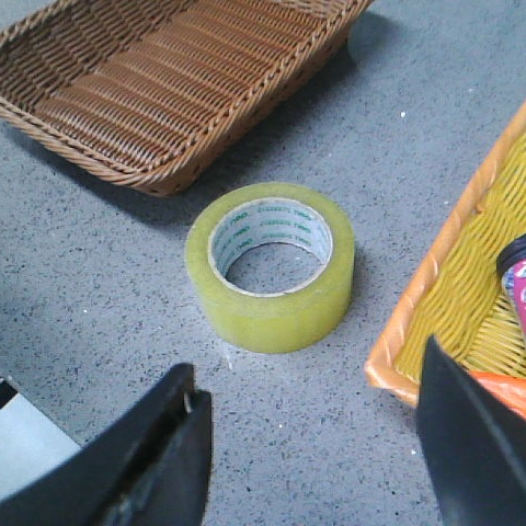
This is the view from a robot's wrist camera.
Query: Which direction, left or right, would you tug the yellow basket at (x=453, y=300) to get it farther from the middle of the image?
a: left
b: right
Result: b
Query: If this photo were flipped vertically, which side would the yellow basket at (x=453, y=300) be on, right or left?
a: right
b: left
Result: a
